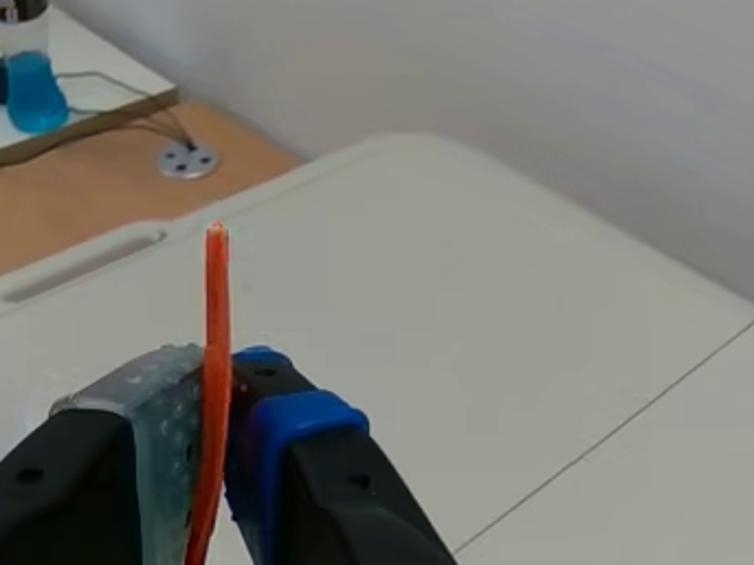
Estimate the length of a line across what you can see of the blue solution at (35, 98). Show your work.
Physical size ≈ 8.6 cm
Edge pixels: (24, 54), (43, 130)
Size in the image = √((43 − 24)² + (130 − 54)²) = 78 px
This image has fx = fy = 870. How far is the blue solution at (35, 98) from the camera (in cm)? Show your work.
Depth = focal length × physical size / size in the image = 870 × 8.6 / 78 = 95.9 cm
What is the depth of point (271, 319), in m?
0.47
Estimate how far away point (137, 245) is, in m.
0.52
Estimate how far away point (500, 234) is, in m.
0.52
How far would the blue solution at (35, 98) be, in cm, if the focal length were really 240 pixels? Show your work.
Depth = focal length × physical size / size in the image = 240 × 8.6 / 78 = 26.5 cm
